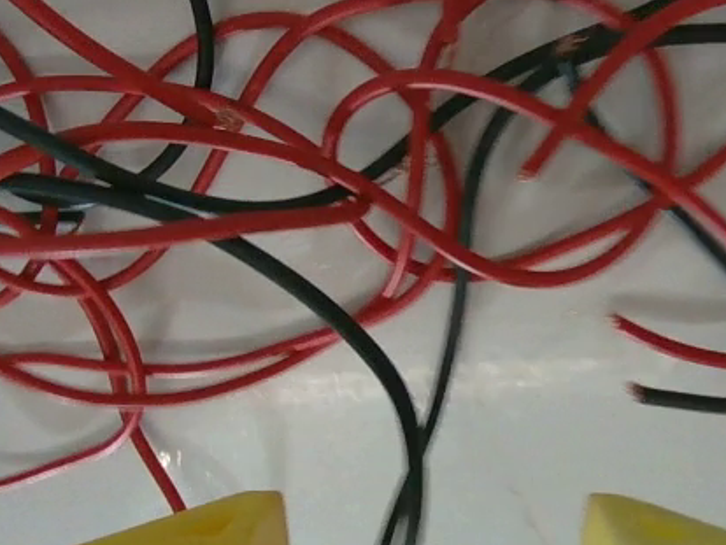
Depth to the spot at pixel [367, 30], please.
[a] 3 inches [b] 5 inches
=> [b] 5 inches
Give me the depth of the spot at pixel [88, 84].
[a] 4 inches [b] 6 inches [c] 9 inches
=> [b] 6 inches
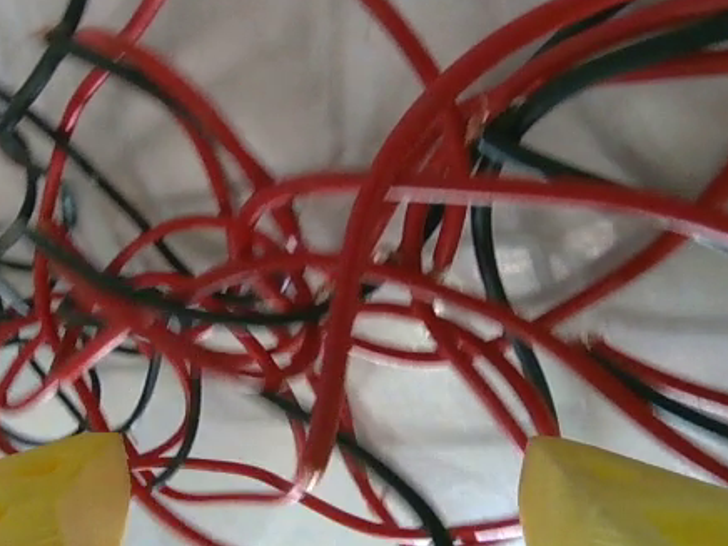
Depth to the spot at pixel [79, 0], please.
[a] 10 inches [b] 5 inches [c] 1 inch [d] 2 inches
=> [b] 5 inches
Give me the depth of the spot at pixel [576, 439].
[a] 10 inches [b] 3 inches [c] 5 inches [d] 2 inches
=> [c] 5 inches
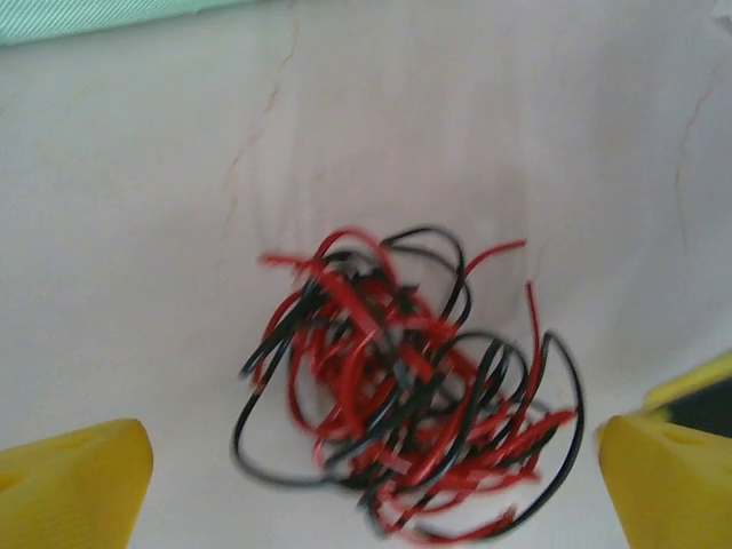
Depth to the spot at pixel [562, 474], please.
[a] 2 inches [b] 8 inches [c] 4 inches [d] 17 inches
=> [b] 8 inches
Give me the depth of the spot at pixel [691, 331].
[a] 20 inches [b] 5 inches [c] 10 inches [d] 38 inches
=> [c] 10 inches
